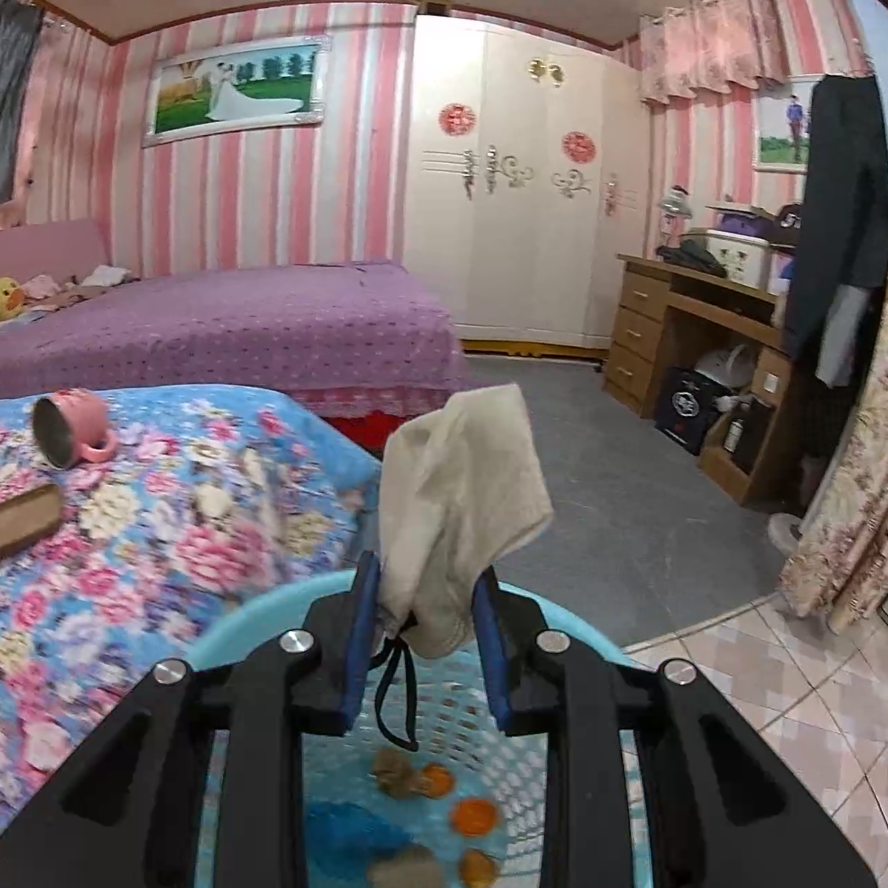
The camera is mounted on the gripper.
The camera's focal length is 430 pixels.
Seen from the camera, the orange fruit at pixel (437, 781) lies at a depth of 298 millimeters.
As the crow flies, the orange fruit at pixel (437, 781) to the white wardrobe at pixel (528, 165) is 2652 millimeters.
